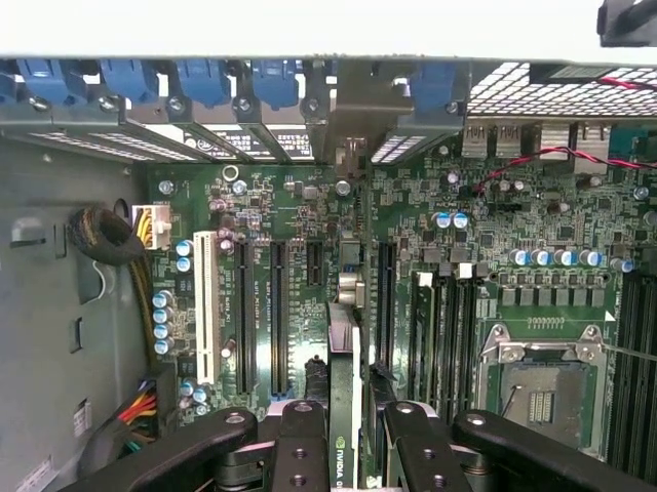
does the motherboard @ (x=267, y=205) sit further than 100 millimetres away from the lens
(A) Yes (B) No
(A) Yes
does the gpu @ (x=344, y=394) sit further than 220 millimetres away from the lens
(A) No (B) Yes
(A) No
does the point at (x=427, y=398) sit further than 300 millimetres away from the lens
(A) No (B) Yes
(A) No
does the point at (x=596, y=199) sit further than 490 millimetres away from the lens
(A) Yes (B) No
(B) No
